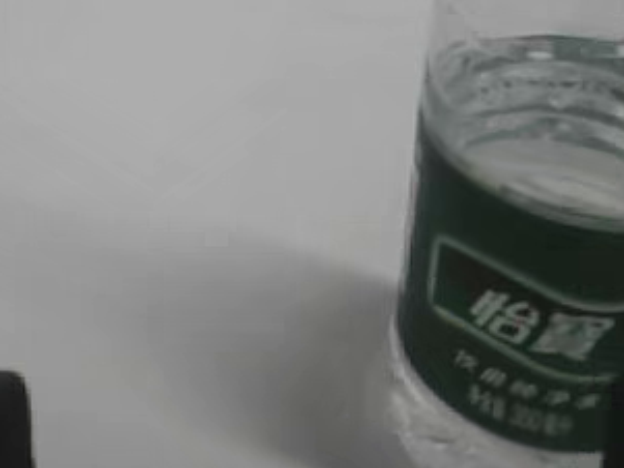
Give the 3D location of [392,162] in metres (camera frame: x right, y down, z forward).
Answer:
(0.026, -0.023, 0.327)

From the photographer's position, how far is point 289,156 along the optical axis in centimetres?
32.4

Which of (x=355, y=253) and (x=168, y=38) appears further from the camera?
(x=168, y=38)

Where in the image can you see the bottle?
(600, 119)

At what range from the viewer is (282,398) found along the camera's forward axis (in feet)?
0.823

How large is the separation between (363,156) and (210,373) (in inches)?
4.09

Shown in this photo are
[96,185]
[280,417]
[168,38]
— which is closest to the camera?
[280,417]

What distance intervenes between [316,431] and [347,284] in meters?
0.050

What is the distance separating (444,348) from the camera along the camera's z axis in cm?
20.4

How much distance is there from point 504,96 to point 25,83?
20.7 cm

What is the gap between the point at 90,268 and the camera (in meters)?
0.276

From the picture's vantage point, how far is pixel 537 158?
176mm

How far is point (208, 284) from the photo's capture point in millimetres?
276

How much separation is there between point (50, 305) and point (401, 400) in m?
0.096

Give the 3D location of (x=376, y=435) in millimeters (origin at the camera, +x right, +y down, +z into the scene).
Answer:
(15, 48, 247)

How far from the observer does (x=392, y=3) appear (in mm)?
408

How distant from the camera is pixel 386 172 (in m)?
0.323

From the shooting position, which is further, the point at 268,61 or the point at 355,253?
the point at 268,61
